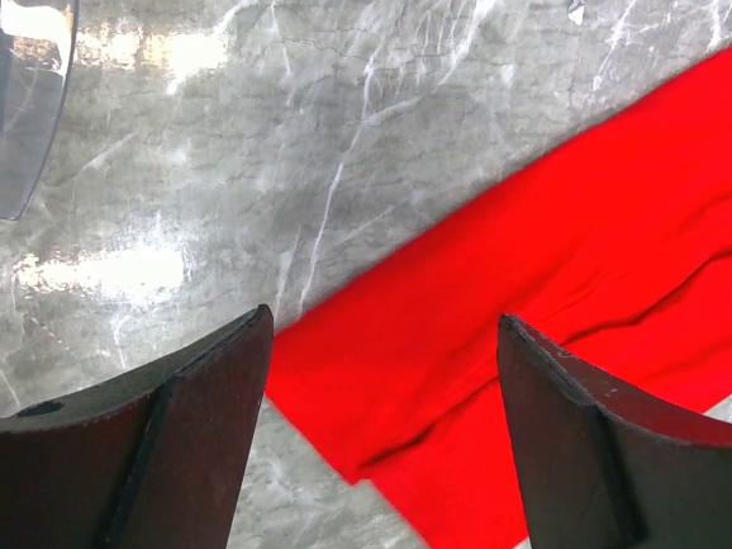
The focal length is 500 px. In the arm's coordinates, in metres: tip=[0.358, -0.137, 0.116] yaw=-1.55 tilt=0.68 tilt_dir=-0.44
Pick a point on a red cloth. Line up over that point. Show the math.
Red cloth: at (651, 245)
Going straight down, the gripper lands at: (322, 243)
Error right in the image ≈ 0.199 m
Error up in the image ≈ -0.014 m
Image right, in the arm's axes = (cos(yaw), sin(yaw)) = (cos(-1.55), sin(-1.55)) = (0.021, -1.000)
Image up, in the arm's axes = (-sin(yaw), cos(yaw)) = (1.000, 0.021)
Move = error right · image right + error up · image up = 0.199 · (0.021, -1.000) + (-0.014) · (1.000, 0.021) = (-0.010, -0.199) m
Goal = tip + move = (0.358, -0.137) + (-0.010, -0.199) = (0.348, -0.336) m
Length of the move = √((-0.010)² + (-0.199)²) = 0.199 m
Lined up before moving (within 0.02 m)? 0.199 ≥ 0.02, so no
